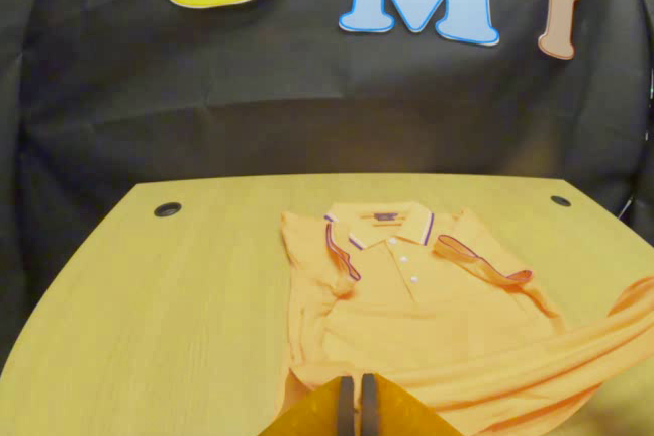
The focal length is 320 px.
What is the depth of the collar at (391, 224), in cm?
54.8
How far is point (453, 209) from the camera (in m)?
0.610
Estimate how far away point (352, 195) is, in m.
0.648
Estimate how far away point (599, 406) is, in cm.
22.5
